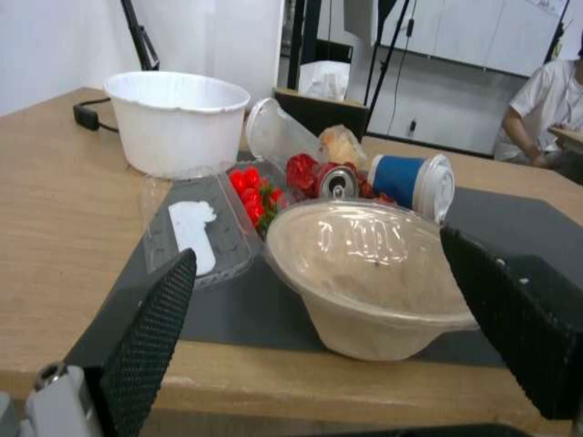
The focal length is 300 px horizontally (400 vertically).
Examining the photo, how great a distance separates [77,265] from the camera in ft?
0.926

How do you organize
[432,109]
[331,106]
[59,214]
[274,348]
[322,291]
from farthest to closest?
1. [432,109]
2. [331,106]
3. [59,214]
4. [274,348]
5. [322,291]

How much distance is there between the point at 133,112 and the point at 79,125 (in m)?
0.247

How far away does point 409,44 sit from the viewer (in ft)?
7.617

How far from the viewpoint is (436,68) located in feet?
9.051

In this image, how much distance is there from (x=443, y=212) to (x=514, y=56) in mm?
2696

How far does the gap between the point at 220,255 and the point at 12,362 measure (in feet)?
0.560

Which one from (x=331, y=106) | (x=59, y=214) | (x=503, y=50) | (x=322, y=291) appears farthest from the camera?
(x=503, y=50)

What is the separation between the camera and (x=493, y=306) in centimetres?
8.9

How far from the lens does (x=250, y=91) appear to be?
2.387 feet

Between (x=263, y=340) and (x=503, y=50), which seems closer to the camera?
(x=263, y=340)

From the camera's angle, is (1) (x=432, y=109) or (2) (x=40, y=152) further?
(1) (x=432, y=109)

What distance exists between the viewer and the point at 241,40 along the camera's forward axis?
2.237 feet

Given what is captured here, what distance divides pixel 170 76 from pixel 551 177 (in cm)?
99.6

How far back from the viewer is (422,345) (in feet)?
0.777

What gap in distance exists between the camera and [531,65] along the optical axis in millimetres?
2417

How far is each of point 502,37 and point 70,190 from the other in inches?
116.63

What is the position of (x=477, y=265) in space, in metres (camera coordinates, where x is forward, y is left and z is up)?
(0.096, -0.061, -0.010)

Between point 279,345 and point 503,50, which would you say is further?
point 503,50

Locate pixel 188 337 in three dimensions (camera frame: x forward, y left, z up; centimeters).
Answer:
(24.2, 8.6, -7.0)

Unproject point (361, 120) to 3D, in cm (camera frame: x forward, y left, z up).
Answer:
(70.0, -16.5, 18.4)

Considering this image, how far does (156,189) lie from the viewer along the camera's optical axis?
0.416m

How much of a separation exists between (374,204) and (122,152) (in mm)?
422
